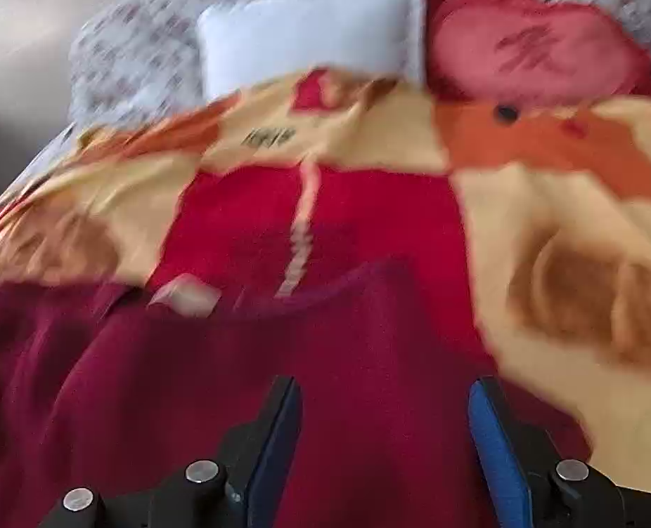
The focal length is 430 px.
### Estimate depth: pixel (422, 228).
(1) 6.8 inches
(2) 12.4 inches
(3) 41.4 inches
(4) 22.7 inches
(2) 12.4 inches

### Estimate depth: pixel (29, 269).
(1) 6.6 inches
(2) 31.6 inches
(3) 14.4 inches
(3) 14.4 inches

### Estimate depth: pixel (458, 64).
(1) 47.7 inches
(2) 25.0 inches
(2) 25.0 inches

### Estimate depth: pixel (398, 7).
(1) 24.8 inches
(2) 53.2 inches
(1) 24.8 inches

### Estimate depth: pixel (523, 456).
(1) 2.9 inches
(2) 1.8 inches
(1) 2.9 inches

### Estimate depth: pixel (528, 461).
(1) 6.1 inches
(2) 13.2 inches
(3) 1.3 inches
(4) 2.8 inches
(4) 2.8 inches

